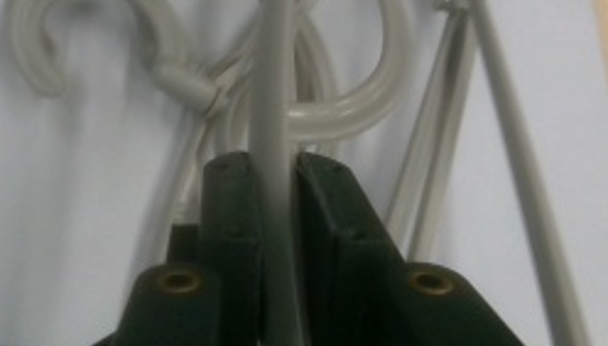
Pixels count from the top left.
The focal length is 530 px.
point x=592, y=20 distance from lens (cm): 40.2
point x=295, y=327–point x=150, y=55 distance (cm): 15.5
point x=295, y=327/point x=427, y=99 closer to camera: point x=295, y=327
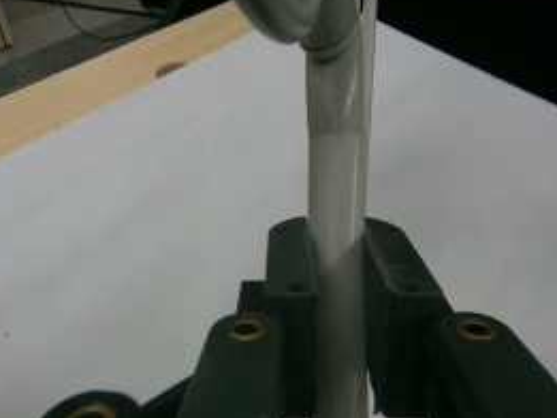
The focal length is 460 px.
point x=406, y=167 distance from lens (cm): 41.6
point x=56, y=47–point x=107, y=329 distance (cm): 159.8
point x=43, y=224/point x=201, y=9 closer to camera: point x=43, y=224
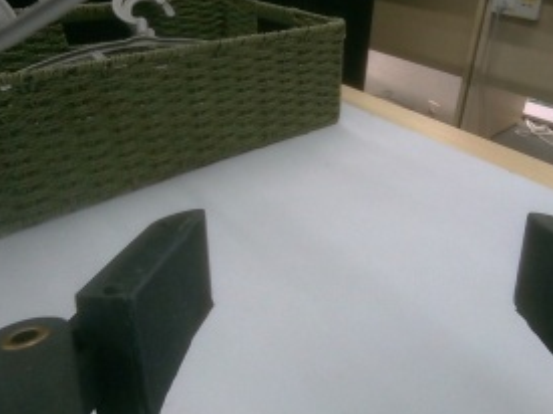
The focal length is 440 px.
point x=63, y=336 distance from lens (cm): 6.4
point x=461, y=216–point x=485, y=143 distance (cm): 21.7
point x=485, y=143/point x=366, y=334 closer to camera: point x=366, y=334
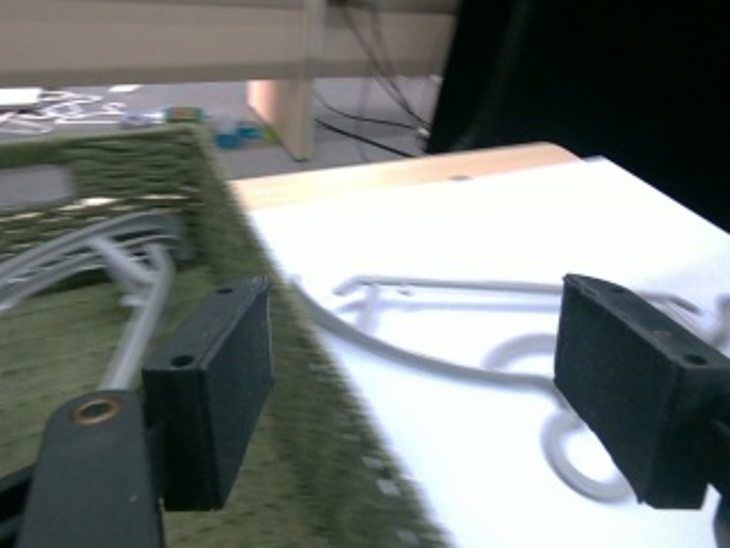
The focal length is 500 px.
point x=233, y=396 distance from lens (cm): 7.9
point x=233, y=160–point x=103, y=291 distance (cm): 161.0
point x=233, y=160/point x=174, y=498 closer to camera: point x=174, y=498
